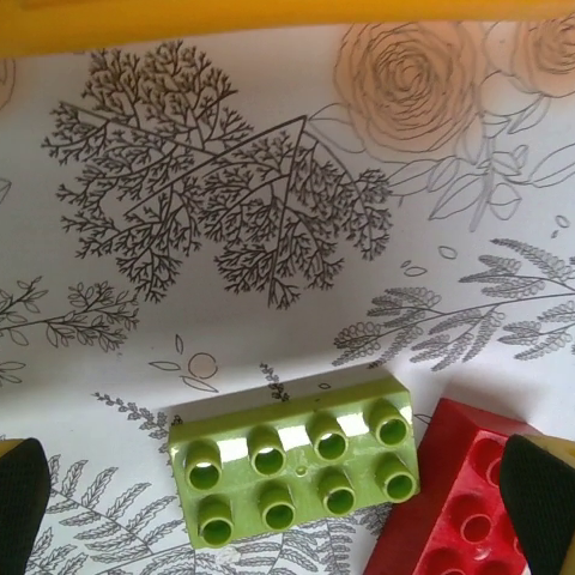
Quick check: if the gripper pushes 1.3 inches straight ahead, do the fingertips go beyond the lime green brick at 290,460? True or false?
true

To bring the lime green brick at 290,460 to the red brick at 451,509, is the motion to the right or to the left in the image?
right

To bring the orange-yellow bin at 237,18 to the red brick at 451,509, is the motion to the right or to the left in the image?
right

